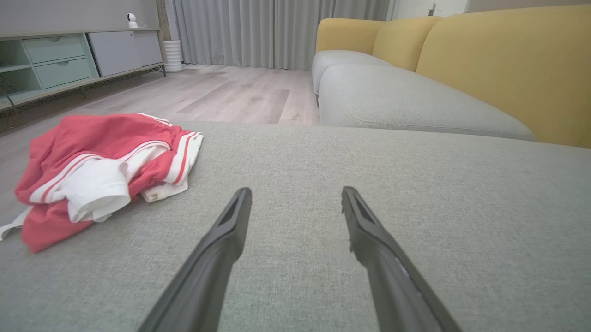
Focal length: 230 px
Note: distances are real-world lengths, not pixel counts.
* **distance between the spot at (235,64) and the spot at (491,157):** 3811 millimetres
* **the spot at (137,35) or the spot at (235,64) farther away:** The spot at (235,64)
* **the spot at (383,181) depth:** 259 millimetres
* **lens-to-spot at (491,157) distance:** 320 millimetres
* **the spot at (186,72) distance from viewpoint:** 2854 millimetres
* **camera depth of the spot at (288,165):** 285 millimetres
